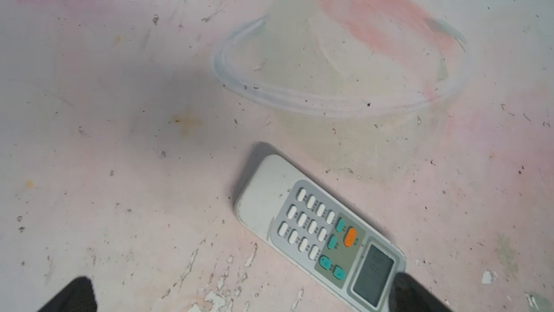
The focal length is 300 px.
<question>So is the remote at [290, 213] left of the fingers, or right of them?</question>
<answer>right</answer>
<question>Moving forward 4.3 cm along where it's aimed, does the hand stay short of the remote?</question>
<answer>yes</answer>
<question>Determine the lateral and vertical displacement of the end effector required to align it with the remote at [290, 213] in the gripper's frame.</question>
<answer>4.0 cm right; 7.3 cm down</answer>
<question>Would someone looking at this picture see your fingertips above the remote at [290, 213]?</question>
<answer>no</answer>
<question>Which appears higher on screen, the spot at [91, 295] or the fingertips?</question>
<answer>the fingertips</answer>
